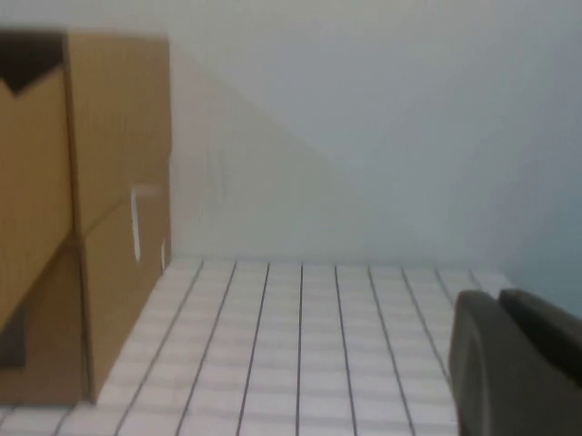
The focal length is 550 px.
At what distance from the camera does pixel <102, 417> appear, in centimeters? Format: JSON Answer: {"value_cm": 45.2}
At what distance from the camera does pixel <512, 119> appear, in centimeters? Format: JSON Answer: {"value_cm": 75.4}
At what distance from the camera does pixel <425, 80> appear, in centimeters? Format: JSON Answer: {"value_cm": 74.1}
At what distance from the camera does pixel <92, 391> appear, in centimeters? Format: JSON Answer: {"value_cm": 47.7}
